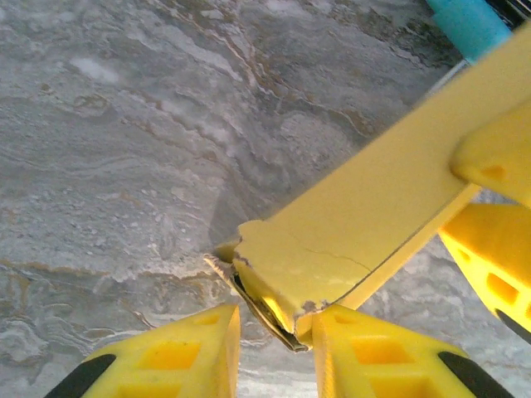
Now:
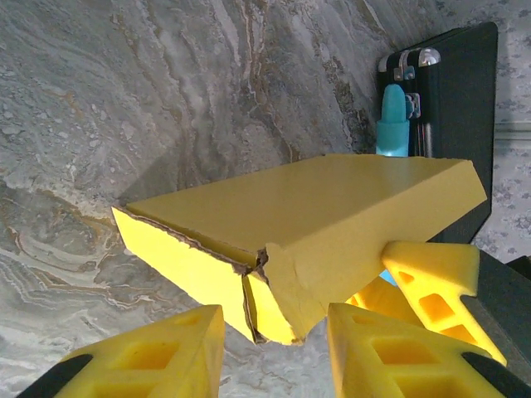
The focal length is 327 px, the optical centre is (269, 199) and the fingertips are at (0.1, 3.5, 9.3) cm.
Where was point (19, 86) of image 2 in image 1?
[91, 208]
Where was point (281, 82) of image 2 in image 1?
[292, 63]
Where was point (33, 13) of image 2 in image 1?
[75, 155]
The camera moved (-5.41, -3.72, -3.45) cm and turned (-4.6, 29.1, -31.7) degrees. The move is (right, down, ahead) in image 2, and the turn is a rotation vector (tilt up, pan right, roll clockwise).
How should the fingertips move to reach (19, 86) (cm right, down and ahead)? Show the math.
In image 1: (91, 208)
Lens distortion: small
Without the rotation = (91, 208) rotated by (4.6, -29.1, 31.7) degrees = (-188, -40)
Disparity in x = -188 - 19 = -207 px
Pixels from centre = -188 - 269 = -457 px
Depth = (focal length × move right - pixels from centre × move ahead) / disparity = (327 × (-5.41) - (-457) × (-3.45)) / (-207) = (-1769.07 - 1576.65) / (-207) = -3345.72 / (-207) = 16.2 cm
Right of the camera ≈ -12.6 cm
Down from the camera ≈ -5.7 cm
Offset = (right, down, depth) - fingertips = (-12.6, -5.7, 16.2) - (0.1, 3.5, 9.3) = (-12.7, -9.2, 6.9) cm
Is that point where the fingertips would close? no
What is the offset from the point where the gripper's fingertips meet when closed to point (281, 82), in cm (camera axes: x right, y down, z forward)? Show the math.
In image 1: (292, 63)
Lens distortion: small
Without the rotation = (292, 63) rotated by (4.6, -29.1, 31.7) degrees = (209, 14)
Disparity in x = 209 - 281 = -72 px
Pixels from centre = 209 - 269 = -60 px
Depth = (focal length × move right - pixels from centre × move ahead) / disparity = (327 × (-5.41) - (-60) × (-3.45)) / (-72) = (-1769.07 - 207) / (-72) = -1976.07 / (-72) = 27.4 cm
Right of the camera = (x - centre x) × depth / focal length = (281 - 269) × 27.4 / 327 = 1.0 cm
Down from the camera = (y - centre y) × depth / focal length = (82 - 199) × 27.4 / 327 = -9.8 cm
Offset = (right, down, depth) - fingertips = (1.0, -9.8, 27.4) - (0.1, 3.5, 9.3) = (0.9, -13.3, 18.1) cm
Is that point where the fingertips would close? no
